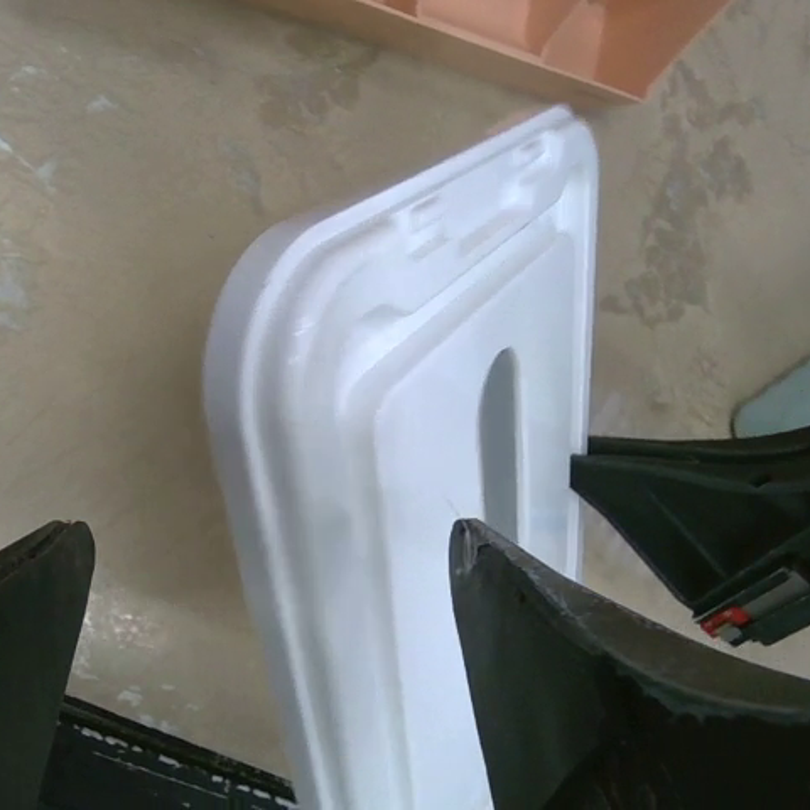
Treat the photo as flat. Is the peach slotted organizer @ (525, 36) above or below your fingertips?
The peach slotted organizer @ (525, 36) appears above the fingertips in the photo.
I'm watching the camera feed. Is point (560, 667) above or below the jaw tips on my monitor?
In the image, point (560, 667) is below the jaw tips.
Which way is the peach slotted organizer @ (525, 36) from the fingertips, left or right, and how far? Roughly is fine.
Should be 121 millimetres right.
